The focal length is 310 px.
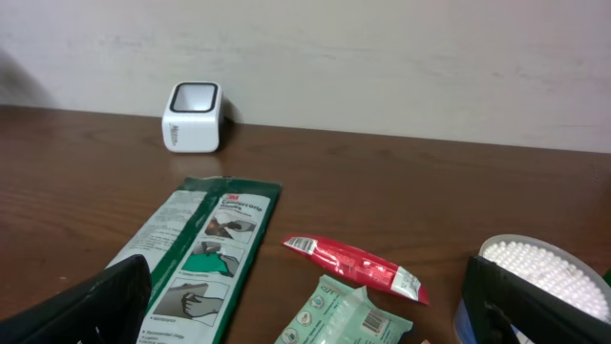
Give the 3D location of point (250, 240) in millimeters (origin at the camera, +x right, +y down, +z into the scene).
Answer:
(-55, 73, 326)

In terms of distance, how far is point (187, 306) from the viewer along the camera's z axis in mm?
250

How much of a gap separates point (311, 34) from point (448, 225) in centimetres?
37.4

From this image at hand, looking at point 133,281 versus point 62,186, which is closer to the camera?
point 133,281

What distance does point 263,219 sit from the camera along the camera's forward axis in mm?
362

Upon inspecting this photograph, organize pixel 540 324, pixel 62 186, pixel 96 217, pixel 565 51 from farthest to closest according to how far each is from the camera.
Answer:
pixel 565 51 > pixel 62 186 > pixel 96 217 > pixel 540 324

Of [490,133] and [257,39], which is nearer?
[257,39]

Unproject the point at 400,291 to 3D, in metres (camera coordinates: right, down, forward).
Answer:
(0.088, 0.109, 0.278)

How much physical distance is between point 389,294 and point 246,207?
18.3 cm

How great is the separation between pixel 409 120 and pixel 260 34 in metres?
0.32

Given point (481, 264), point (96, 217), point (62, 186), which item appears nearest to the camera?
point (481, 264)

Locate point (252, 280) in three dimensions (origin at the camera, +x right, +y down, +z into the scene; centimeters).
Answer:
(-4.9, 10.6, 29.9)

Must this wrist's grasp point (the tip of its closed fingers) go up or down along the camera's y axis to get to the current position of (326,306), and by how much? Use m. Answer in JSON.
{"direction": "down", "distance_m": 0.073}

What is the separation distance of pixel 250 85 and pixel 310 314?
1.498 ft

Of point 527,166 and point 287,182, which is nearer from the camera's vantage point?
point 287,182

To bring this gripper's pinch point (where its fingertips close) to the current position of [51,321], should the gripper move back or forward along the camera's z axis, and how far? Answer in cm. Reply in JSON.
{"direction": "back", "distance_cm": 3.3}

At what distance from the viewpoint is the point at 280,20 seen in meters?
0.53

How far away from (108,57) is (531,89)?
0.78 m

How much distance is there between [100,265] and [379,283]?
273mm

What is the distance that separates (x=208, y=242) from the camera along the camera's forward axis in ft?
1.03

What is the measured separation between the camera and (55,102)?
0.66 meters

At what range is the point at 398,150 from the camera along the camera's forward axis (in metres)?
0.56

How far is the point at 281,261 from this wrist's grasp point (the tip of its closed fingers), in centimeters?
23.7

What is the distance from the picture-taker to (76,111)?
645 millimetres

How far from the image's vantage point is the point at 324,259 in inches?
12.29

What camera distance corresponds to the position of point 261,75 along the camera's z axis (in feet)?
1.89

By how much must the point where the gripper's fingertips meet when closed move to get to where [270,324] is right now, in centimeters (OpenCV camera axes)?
(-2.7, 9.5, 16.7)
